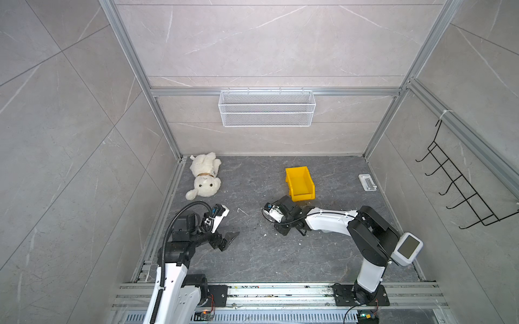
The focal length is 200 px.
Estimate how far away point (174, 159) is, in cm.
124.4
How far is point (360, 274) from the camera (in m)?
0.625
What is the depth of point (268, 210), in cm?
84.3
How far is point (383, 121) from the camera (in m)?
1.063
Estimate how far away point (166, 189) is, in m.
1.138
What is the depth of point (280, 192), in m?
1.064
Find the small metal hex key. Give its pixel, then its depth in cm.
(243, 211), 98.8 cm
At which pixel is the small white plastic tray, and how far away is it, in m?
(366, 180), 1.097 m
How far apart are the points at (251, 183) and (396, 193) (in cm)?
75.5
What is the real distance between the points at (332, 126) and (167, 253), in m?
0.984
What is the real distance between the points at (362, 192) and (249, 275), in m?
0.724
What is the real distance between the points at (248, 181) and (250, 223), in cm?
25.9
